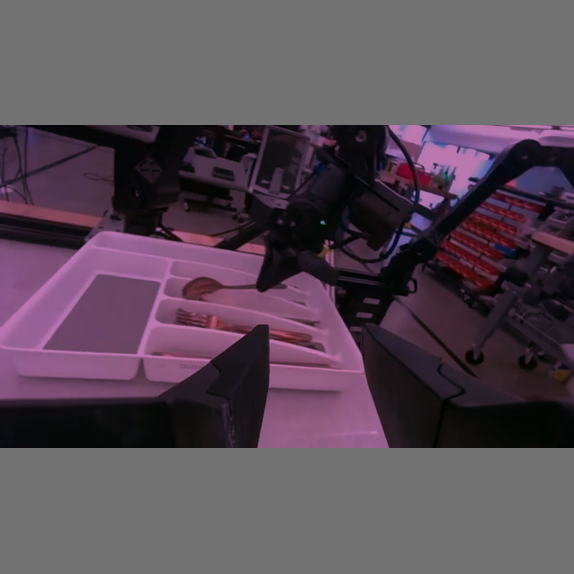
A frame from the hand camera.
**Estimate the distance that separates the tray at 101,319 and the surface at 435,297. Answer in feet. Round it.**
12 feet.

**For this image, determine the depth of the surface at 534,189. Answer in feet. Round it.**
10 feet.

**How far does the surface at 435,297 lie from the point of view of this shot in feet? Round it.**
11 feet.

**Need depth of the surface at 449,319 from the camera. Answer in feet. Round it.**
10 feet.

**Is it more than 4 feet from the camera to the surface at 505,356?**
Yep.

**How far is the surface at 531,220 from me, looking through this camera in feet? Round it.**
9 feet.

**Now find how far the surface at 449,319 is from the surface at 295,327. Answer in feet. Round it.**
10 feet.

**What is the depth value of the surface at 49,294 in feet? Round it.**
1 foot.

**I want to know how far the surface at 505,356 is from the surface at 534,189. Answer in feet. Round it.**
6 feet.

